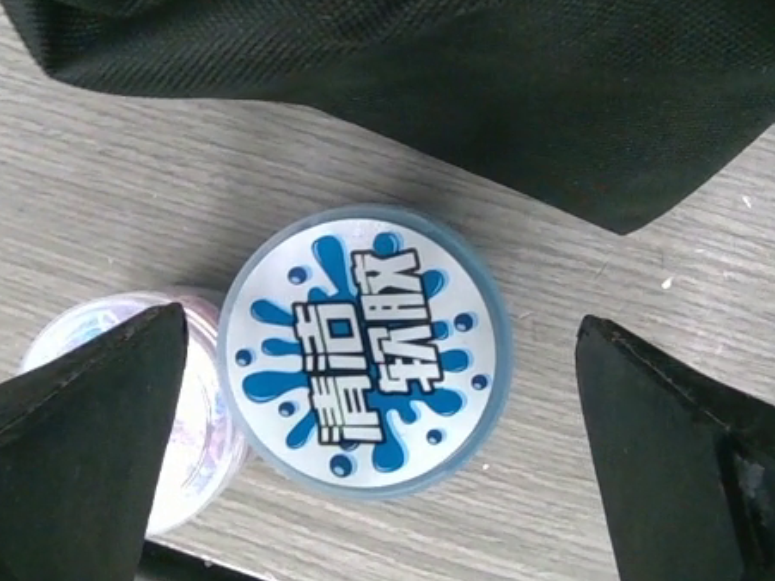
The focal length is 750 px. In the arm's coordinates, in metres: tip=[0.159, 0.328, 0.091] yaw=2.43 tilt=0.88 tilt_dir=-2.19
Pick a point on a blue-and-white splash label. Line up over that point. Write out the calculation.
Blue-and-white splash label: at (363, 332)
Where the gripper would land: (381, 328)
Offset right in the picture ≈ -0.004 m
Offset up in the picture ≈ -0.001 m
Picture right, in the arm's axes = (cos(yaw), sin(yaw)) = (cos(2.43), sin(2.43)) = (-0.757, 0.653)
Picture up, in the arm's axes = (-sin(yaw), cos(yaw)) = (-0.653, -0.757)
Move = offset right × picture right + offset up × picture up = -0.004 × (-0.757, 0.653) + (-0.001) × (-0.653, -0.757) = (0.004, -0.002) m
Target = tip + move = (0.159, 0.328) + (0.004, -0.002) = (0.163, 0.326) m
Length of the move = √(0.004² + (-0.002)²) = 0.004 m
Lined up before the move (within 0.02 m)? 0.004 < 0.02, so yes
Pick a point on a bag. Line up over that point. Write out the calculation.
Bag: at (566, 6)
Where the gripper would land: (381, 328)
Offset right in the picture ≈ 0.031 m
Offset up in the picture ≈ 0.049 m
Picture right, in the arm's axes = (cos(yaw), sin(yaw)) = (cos(2.43), sin(2.43)) = (-0.757, 0.653)
Picture up, in the arm's axes = (-sin(yaw), cos(yaw)) = (-0.653, -0.757)
Move = offset right × picture right + offset up × picture up = 0.031 × (-0.757, 0.653) + 0.049 × (-0.653, -0.757) = (-0.055, -0.017) m
Target = tip + move = (0.159, 0.328) + (-0.055, -0.017) = (0.104, 0.311) m
Length of the move = √((-0.055)² + (-0.017)²) = 0.058 m
Lined up before the move (within 0.02 m)? 0.058 ≥ 0.02, so no
